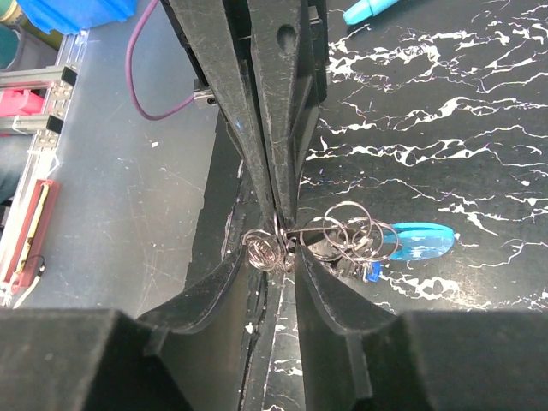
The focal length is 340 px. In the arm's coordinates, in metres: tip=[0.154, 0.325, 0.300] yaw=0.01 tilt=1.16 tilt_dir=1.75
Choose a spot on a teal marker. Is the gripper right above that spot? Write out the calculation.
Teal marker: pixel (356, 14)
Spot straight below the gripper: (279, 256)
Offset right in the image ≈ 0.027 m
Offset up in the image ≈ 0.361 m
Image right, in the arm's axes = (cos(yaw), sin(yaw)) = (cos(0.01), sin(0.01)) = (1.000, 0.010)
Image up, in the arm's axes = (-sin(yaw), cos(yaw)) = (-0.010, 1.000)
Move = offset right × image right + offset up × image up = 0.027 × (1.000, 0.010) + 0.361 × (-0.010, 1.000) = (0.023, 0.361) m
New position = tip + move = (0.154, 0.325) + (0.023, 0.361) = (0.177, 0.686) m
Length of the move = √(0.023² + 0.361²) = 0.362 m
Lined up (within 0.02 m)? 0.362 ≥ 0.02, so no
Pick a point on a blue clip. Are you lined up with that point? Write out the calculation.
Blue clip: pixel (434, 235)
Spot straight below the gripper: (279, 256)
Offset right in the image ≈ 0.070 m
Offset up in the image ≈ 0.010 m
Image right, in the arm's axes = (cos(yaw), sin(yaw)) = (cos(0.01), sin(0.01)) = (1.000, 0.010)
Image up, in the arm's axes = (-sin(yaw), cos(yaw)) = (-0.010, 1.000)
Move = offset right × image right + offset up × image up = 0.070 × (1.000, 0.010) + 0.010 × (-0.010, 1.000) = (0.070, 0.011) m
New position = tip + move = (0.154, 0.325) + (0.070, 0.011) = (0.224, 0.336) m
Length of the move = √(0.070² + 0.011²) = 0.071 m
Lined up (within 0.02 m)? 0.071 ≥ 0.02, so no
